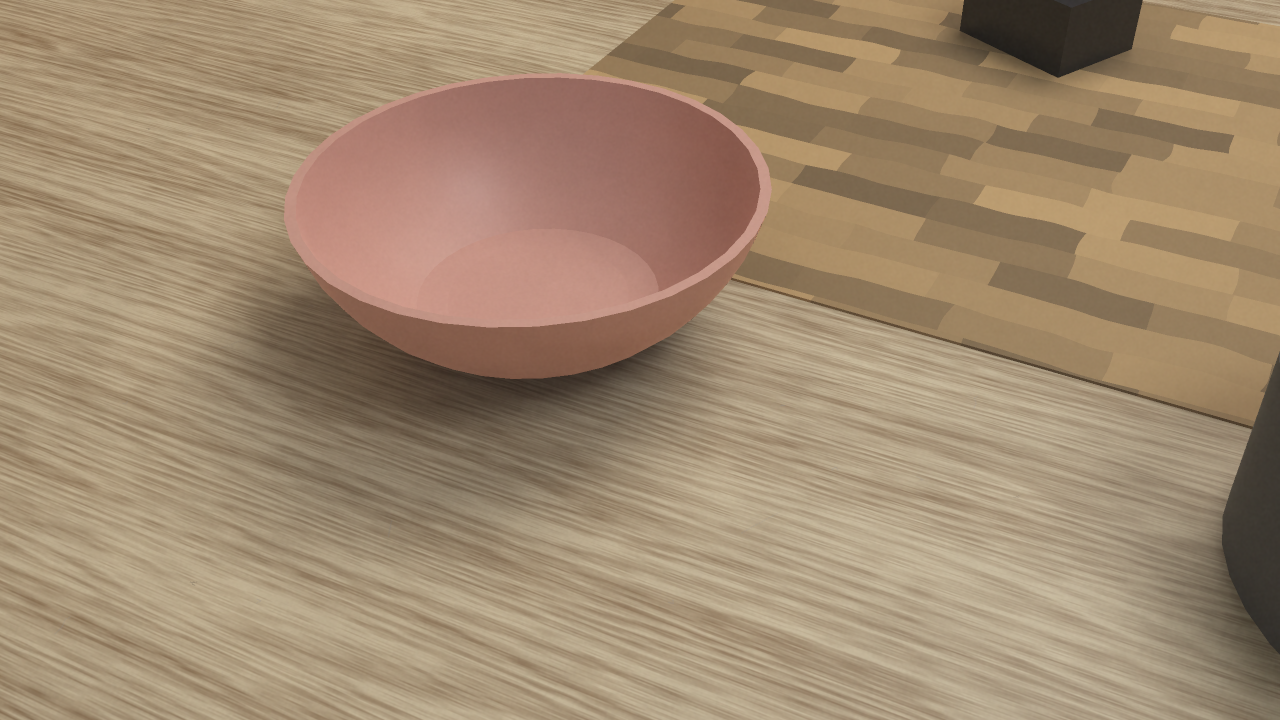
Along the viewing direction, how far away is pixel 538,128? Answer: 412 mm
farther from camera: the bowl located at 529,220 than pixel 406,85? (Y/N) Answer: N
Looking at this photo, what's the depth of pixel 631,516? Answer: 320 mm
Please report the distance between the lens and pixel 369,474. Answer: 333 mm
